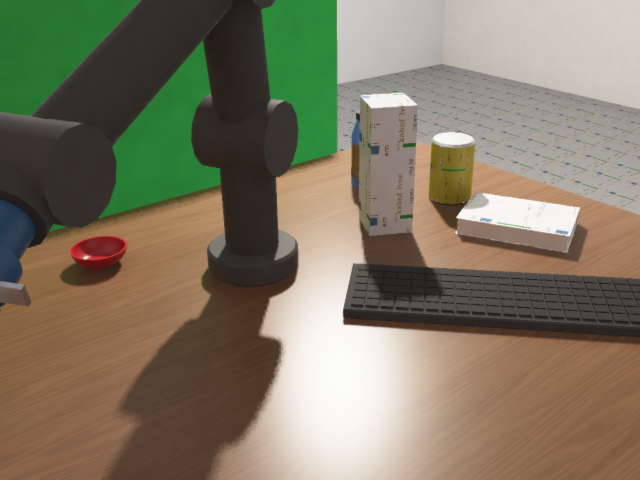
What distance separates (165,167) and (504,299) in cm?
85.8

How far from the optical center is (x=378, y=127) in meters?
1.073

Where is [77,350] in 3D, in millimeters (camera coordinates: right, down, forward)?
(-291, 133, 872)

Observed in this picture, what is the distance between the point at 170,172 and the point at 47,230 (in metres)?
0.895

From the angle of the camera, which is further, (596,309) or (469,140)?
(469,140)

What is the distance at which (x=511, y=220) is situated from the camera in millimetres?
1128

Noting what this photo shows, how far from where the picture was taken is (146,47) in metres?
0.749

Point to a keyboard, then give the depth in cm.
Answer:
[494,299], 93.3 cm

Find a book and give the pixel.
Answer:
(518,221)

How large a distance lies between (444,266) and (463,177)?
9.38 inches

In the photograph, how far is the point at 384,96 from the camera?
1117mm

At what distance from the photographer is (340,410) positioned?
0.765 meters

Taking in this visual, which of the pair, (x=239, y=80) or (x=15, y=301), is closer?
(x=15, y=301)

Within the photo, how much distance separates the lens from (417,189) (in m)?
1.325

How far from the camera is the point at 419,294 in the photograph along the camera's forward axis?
947mm

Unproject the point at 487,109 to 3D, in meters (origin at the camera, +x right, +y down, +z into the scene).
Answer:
(1.002, -0.781, 4.348)

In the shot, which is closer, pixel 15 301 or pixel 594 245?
pixel 15 301

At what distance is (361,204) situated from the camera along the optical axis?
118.4 centimetres

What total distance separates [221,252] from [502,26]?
4418 mm
